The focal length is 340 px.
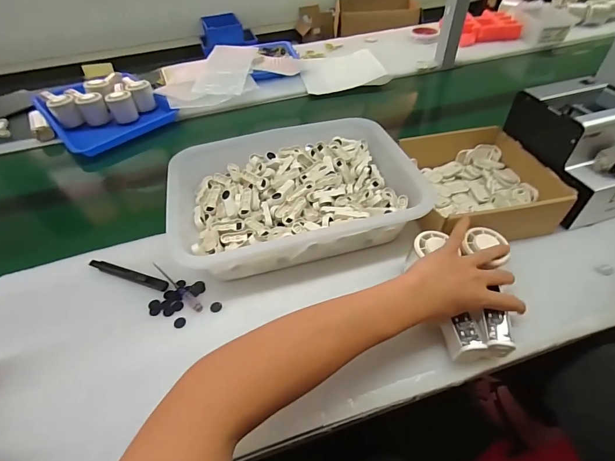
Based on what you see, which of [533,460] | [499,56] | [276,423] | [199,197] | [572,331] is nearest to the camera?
[276,423]

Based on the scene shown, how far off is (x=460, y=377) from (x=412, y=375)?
53 millimetres

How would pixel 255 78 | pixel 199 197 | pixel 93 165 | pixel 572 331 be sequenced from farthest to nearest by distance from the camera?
pixel 255 78, pixel 93 165, pixel 199 197, pixel 572 331

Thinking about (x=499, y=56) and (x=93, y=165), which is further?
(x=499, y=56)

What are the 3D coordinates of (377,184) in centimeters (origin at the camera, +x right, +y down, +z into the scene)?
(11.1, -7.3, 54.6)

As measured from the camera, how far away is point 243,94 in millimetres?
839

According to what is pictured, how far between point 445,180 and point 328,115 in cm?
75.3

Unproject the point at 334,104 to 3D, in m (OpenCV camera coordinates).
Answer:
(0.096, -0.447, 1.217)

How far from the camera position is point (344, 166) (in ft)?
1.879

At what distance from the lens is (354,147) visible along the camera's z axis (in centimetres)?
59.0

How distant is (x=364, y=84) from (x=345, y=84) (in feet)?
0.166

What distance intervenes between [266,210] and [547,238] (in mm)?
414

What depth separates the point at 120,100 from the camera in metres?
0.803

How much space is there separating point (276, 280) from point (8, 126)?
83.4 centimetres

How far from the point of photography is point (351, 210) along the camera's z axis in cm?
48.8

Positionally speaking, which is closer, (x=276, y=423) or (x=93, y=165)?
(x=276, y=423)

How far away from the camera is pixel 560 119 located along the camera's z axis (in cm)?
48.0

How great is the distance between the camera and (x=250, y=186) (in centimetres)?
55.1

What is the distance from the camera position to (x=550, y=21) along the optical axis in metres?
0.945

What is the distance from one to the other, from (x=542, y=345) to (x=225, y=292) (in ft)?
1.289

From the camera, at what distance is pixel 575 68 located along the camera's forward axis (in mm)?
1079

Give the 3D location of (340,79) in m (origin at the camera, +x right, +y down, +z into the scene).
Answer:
(0.086, -0.396, 0.903)

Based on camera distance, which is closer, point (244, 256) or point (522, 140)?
point (244, 256)
